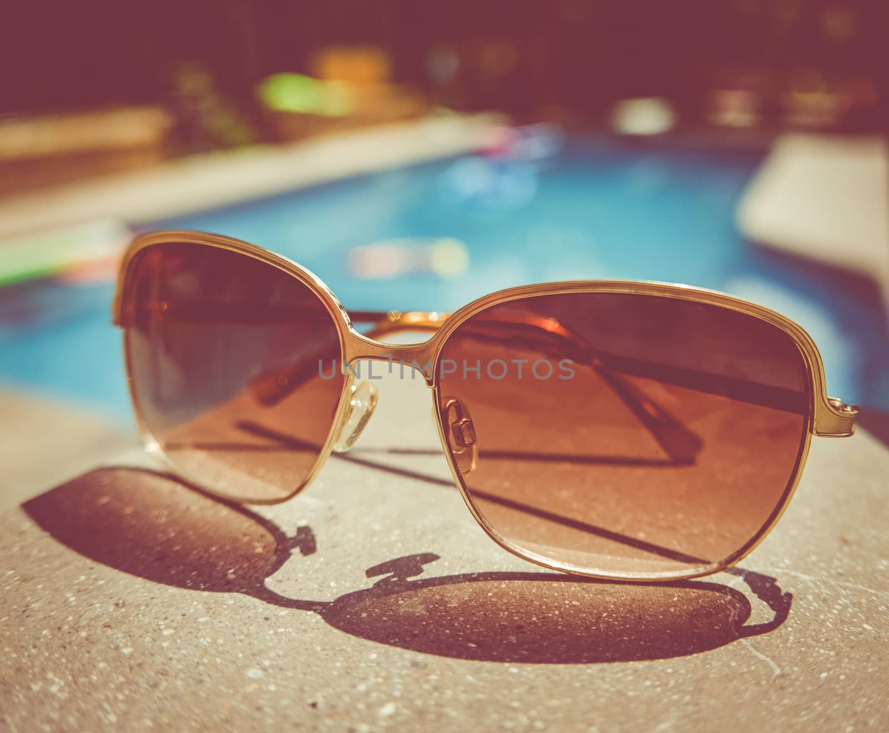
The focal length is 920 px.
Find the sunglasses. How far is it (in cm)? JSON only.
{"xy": [509, 402], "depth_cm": 15.6}
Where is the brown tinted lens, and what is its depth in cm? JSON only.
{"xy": [625, 426], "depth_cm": 15.0}
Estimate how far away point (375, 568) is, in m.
0.14
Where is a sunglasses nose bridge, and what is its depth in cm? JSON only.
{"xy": [393, 355], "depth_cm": 15.4}
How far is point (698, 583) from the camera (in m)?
0.14
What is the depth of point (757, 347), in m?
0.14
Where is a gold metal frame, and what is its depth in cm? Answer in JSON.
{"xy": [432, 349], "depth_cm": 15.3}
